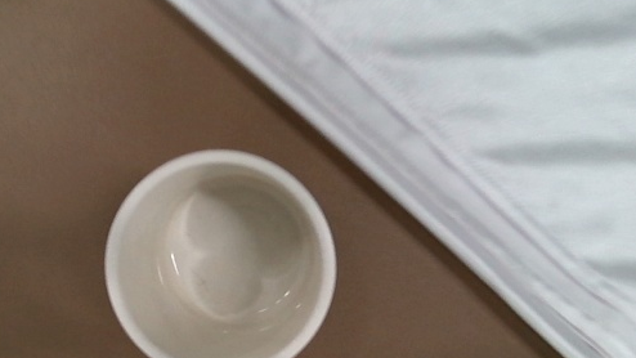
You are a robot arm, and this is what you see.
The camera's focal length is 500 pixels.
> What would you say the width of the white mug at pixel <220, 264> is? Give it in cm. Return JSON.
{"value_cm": 10.8}
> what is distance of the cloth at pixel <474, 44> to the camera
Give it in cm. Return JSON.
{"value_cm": 27.1}
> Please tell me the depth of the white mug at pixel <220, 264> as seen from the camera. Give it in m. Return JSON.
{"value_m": 0.275}
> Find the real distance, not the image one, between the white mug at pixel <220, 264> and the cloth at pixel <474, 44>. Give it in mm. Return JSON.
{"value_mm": 184}
